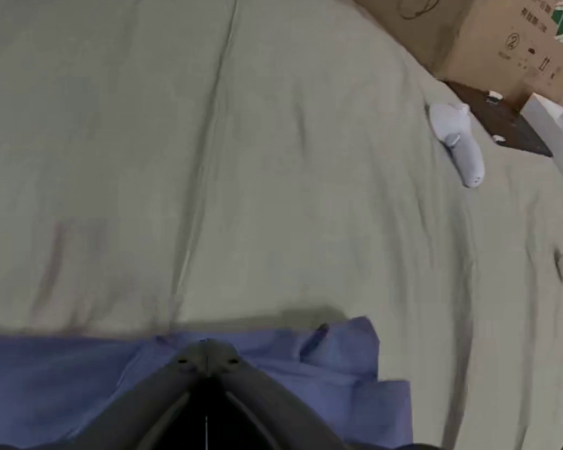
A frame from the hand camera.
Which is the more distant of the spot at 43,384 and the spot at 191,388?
spot at 43,384

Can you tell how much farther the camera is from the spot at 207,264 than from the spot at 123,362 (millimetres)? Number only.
54

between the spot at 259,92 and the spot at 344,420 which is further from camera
spot at 259,92

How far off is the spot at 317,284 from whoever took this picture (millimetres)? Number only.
231

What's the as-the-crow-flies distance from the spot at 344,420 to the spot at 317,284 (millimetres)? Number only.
100

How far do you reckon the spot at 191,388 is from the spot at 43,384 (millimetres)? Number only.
148

